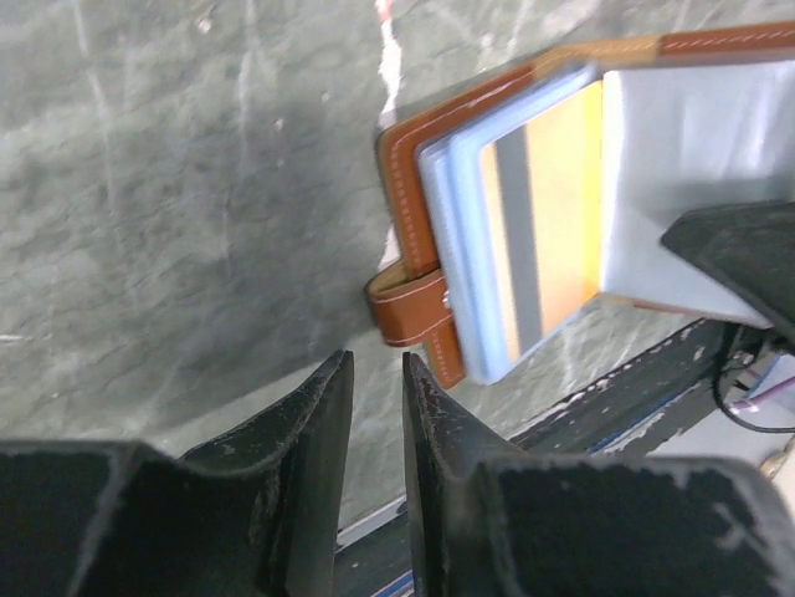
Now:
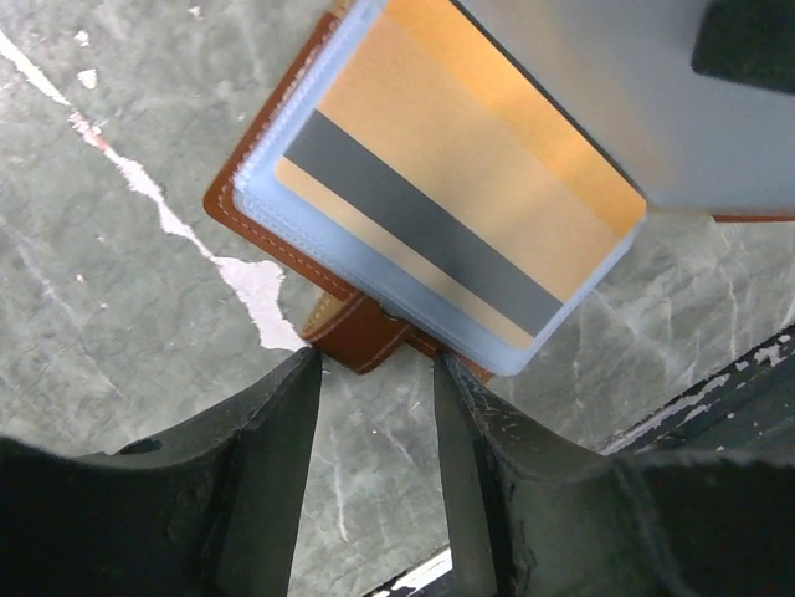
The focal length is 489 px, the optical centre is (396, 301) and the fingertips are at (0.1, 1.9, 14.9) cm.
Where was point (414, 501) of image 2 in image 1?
[390, 454]
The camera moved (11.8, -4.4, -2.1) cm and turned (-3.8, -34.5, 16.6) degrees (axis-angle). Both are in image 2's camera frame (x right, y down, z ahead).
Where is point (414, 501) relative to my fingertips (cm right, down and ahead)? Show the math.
Match in image 1: (390, 454)
Lens distortion: small
With the camera's turn undone = (390, 454) rotated by (3.8, 34.5, -16.6) degrees = (770, 394)
Shift in x = 770 - 414 = 356 px
Pixels from centre = 770 - 396 = 374 px
Depth = (focal length × move right - pixels from centre × move ahead) / shift = (489 × 11.8 - 374 × (-2.1)) / 356 = (5770.2 - (-785.4)) / 356 = 6555.6 / 356 = 18.4 cm
Right of the camera = (x - centre x) × depth / focal length = (414 - 396) × 18.4 / 489 = 0.7 cm
Down from the camera = (y - centre y) × depth / focal length = (501 - 301) × 18.4 / 489 = 7.5 cm
From the fingertips = (right, down, depth) - fingertips = (0.7, 7.5, 18.4) - (0.1, 1.9, 14.9) = (0.6, 5.6, 3.5) cm
Is that point where the fingertips would close? no
